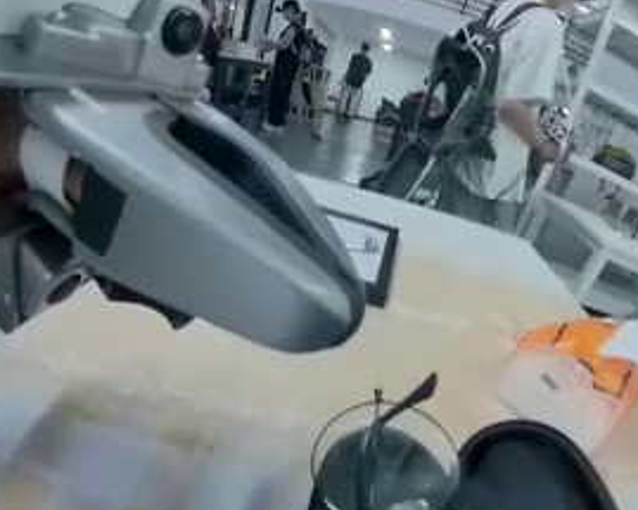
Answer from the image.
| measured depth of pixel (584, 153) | 2.309 meters |
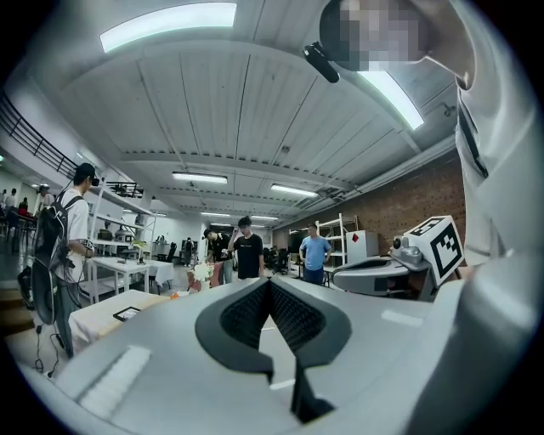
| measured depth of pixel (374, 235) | 2.520 meters |
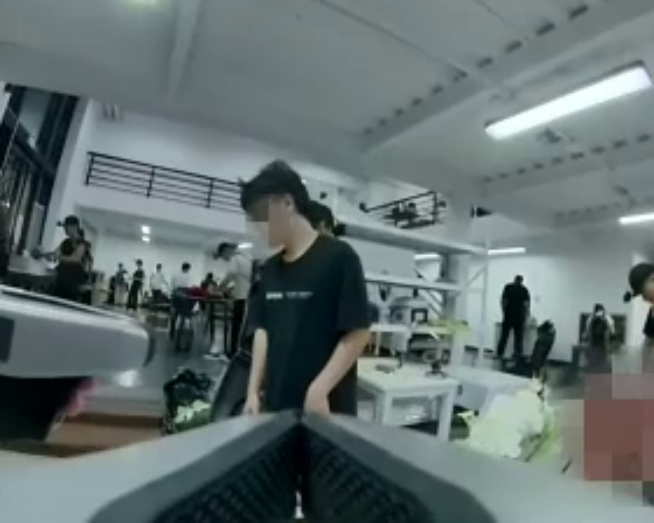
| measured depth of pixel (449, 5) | 1.787 meters |
